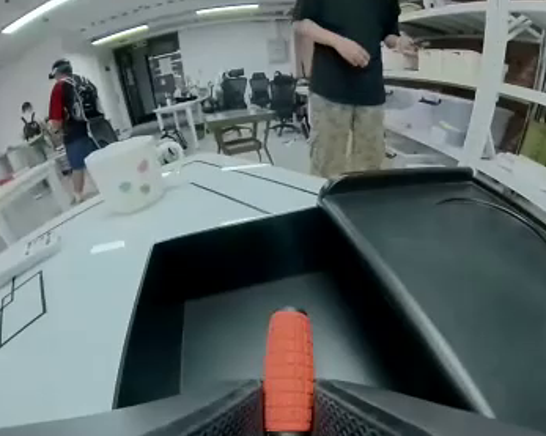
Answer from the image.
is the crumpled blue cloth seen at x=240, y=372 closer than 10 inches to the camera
I don't see the crumpled blue cloth anywhere in the frame.
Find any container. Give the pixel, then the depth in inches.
x=228, y=320, 6.9 inches
